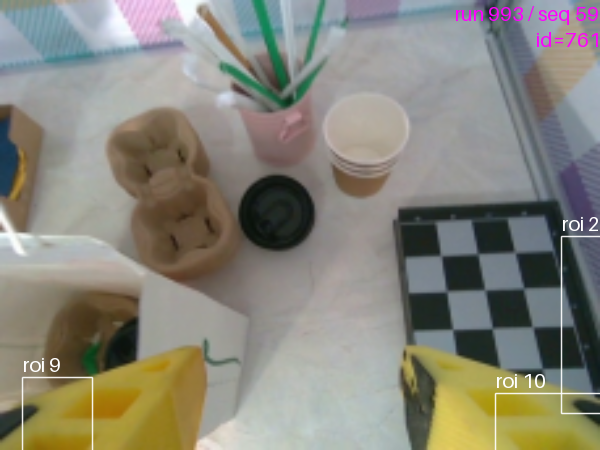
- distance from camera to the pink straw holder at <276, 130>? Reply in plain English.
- Somewhere near 0.430 metres.
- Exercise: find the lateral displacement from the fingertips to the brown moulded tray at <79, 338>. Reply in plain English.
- For the brown moulded tray at <79, 338>: 0.253 metres left.
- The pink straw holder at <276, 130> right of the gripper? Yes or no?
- No
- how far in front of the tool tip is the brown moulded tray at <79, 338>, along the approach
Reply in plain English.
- 0.253 metres.
